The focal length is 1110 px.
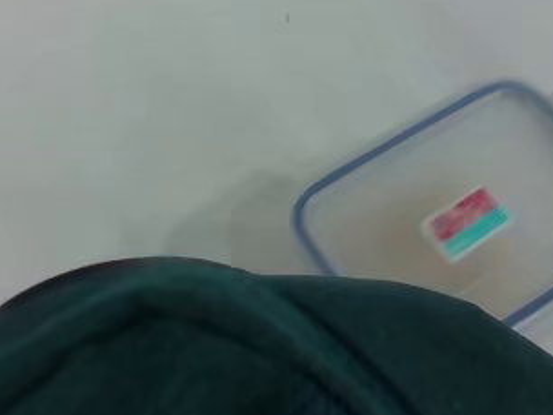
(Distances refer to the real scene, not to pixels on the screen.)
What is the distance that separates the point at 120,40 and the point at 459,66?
0.828ft

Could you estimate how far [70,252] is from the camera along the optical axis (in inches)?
16.61

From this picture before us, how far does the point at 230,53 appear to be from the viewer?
1.836 feet

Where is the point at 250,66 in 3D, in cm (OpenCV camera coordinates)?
(-1.3, -7.2, 56.1)

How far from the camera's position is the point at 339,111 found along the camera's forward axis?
0.584 metres

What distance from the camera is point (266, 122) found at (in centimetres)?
54.2

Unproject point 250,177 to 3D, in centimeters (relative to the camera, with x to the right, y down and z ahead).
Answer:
(-1.2, -1.4, 51.0)

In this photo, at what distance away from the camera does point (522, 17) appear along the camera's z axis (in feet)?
2.560

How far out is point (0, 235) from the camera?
40.7 cm

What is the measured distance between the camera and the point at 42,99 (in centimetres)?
46.2

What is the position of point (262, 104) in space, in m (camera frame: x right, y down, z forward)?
(-0.007, -0.051, 0.549)

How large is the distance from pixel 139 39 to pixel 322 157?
0.355 ft

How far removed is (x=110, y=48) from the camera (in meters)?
0.507

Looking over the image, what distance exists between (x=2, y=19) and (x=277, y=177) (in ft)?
0.474

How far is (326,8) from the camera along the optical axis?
2.096 ft
